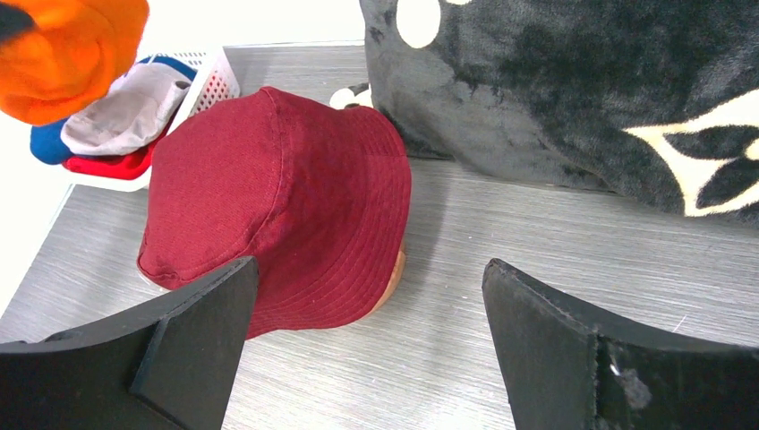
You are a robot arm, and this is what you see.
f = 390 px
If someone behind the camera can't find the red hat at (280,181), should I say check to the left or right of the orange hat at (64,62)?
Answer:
right
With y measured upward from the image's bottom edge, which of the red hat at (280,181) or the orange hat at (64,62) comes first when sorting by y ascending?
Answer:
the red hat
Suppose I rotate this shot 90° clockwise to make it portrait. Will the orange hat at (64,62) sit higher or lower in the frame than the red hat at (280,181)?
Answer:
higher
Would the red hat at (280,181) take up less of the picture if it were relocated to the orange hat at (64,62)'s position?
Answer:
yes
